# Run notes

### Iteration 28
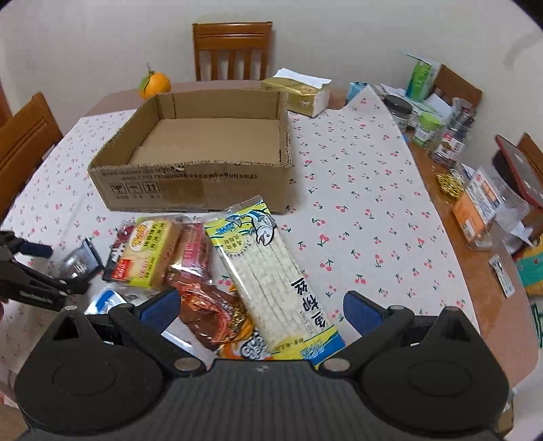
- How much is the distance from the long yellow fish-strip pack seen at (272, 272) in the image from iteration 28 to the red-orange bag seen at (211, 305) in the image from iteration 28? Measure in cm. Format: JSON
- {"estimate_cm": 6.5}
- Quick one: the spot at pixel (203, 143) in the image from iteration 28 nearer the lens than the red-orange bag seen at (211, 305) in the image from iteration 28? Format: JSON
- {"estimate": false}

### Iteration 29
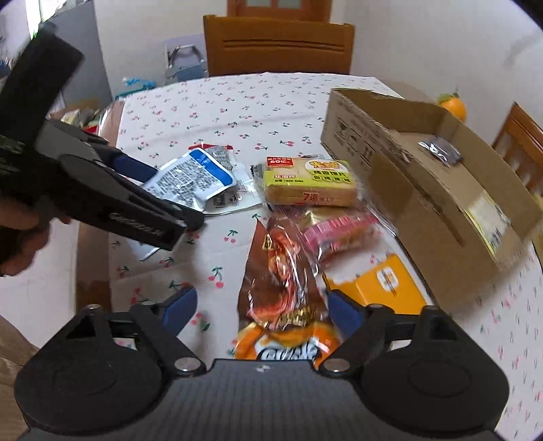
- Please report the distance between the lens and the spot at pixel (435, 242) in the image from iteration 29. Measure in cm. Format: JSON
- {"estimate_cm": 16.9}
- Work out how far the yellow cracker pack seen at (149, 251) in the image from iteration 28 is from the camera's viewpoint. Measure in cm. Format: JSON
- {"estimate_cm": 22.7}
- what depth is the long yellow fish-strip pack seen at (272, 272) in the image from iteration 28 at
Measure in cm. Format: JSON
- {"estimate_cm": 23.2}
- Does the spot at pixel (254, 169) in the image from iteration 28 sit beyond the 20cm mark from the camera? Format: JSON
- {"estimate": true}
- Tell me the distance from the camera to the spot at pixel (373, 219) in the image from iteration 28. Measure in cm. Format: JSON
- {"estimate_cm": 32.6}
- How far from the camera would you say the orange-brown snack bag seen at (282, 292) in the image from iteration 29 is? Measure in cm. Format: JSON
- {"estimate_cm": 16.2}
